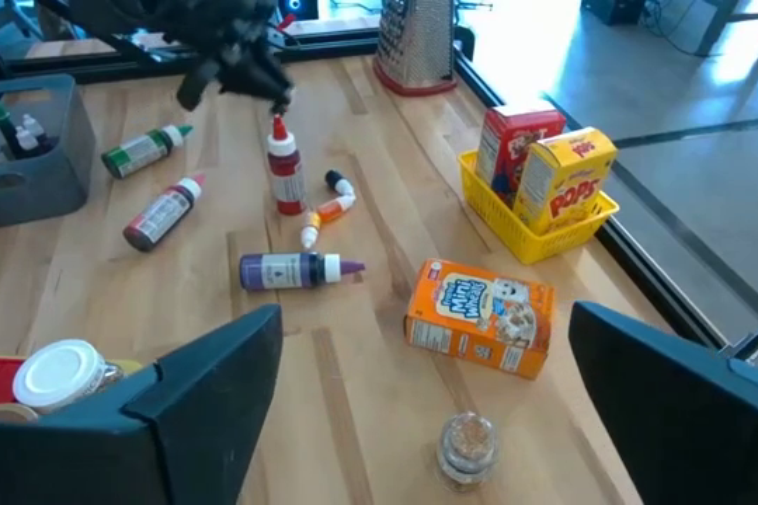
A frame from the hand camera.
What width must the gripper clear to close on the orange cereal box near <479, 310>?
about 8.1 cm
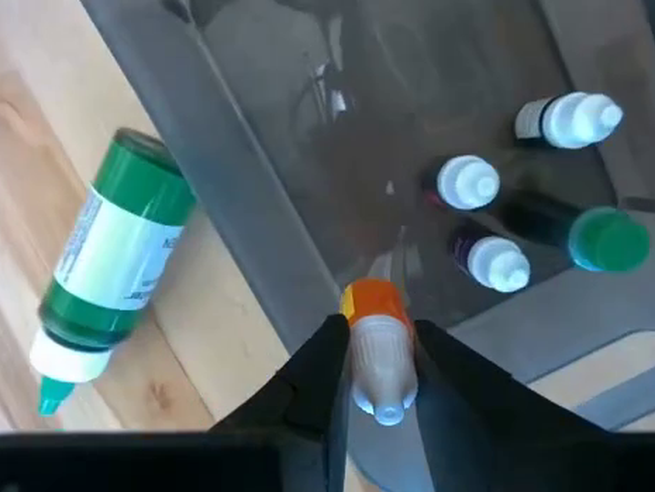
What width must the gripper clear to close on the white cap near <466, 176>?
about 2.1 cm
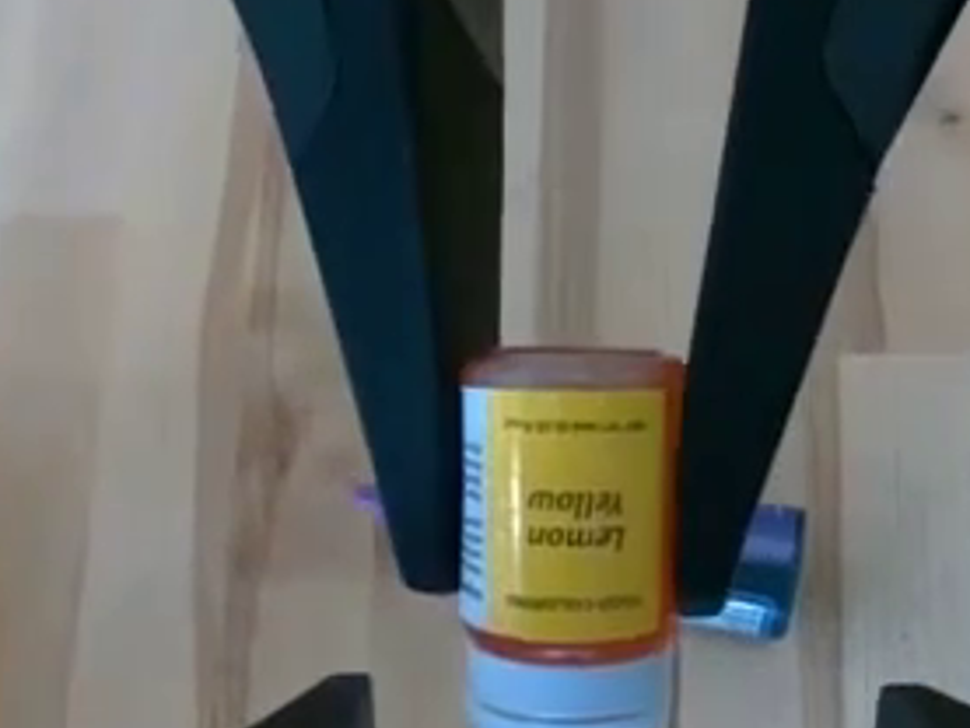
What width must the gripper clear to close on the yellow-orange label near <565, 498>?
about 1.6 cm
